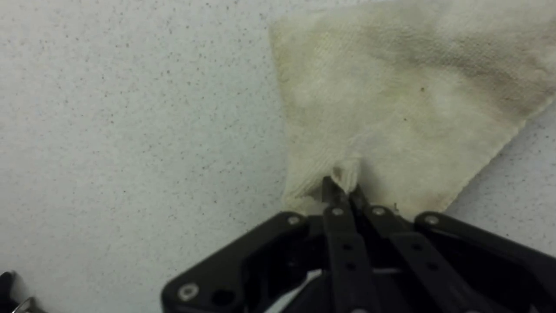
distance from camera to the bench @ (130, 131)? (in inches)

10.0

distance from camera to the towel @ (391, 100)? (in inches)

6.2

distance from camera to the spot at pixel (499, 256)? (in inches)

3.9

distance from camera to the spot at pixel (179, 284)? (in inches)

3.5

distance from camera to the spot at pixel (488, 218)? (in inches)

8.2

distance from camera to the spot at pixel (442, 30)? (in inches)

5.6

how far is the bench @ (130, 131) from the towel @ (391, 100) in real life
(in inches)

7.8

